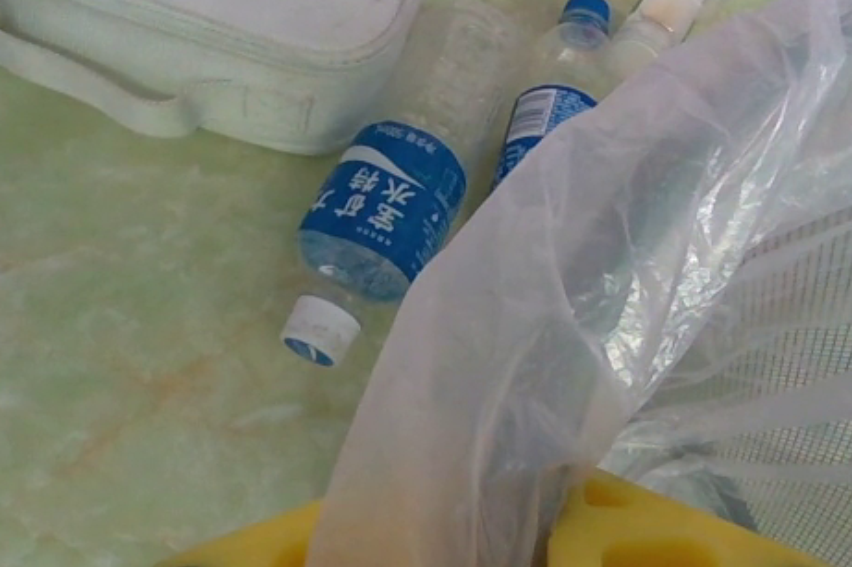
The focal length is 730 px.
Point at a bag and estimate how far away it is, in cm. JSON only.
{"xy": [791, 255], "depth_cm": 17.2}
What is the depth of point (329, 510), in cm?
6.9
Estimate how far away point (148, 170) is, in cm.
36.4
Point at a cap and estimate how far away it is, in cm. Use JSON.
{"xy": [320, 329], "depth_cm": 31.6}
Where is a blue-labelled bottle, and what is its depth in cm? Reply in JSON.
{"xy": [385, 207], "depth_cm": 33.0}
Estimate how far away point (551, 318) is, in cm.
8.0
